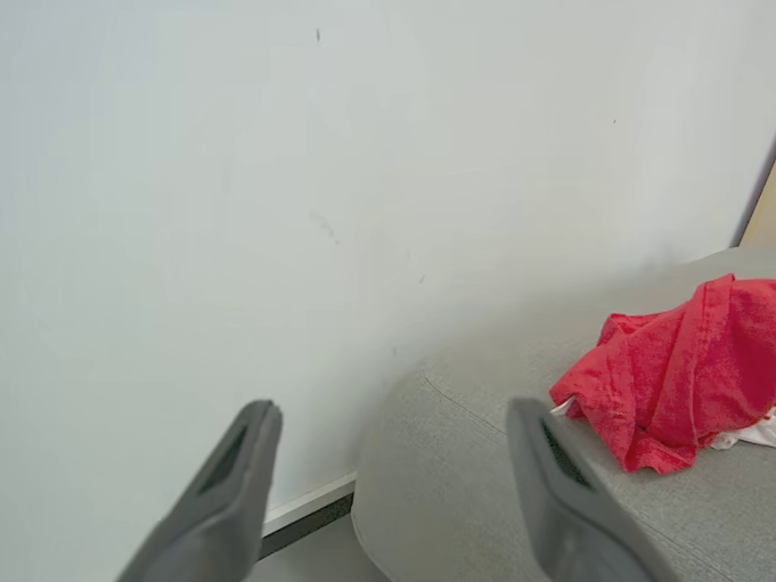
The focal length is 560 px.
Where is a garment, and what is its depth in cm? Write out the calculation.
Location: (676, 383)
Edge pixels: (610, 449), (771, 280)
Apparent size = sqrt((771 - 610)^2 + (449 - 280)^2) = 233 px
True size ≈ 17.5 cm
Distance = focal length * true size / apparent size = 560 * 17.5 / 233 = 42.1 cm
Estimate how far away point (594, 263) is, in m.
1.031
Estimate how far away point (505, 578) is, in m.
0.474
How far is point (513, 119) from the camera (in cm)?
70.0
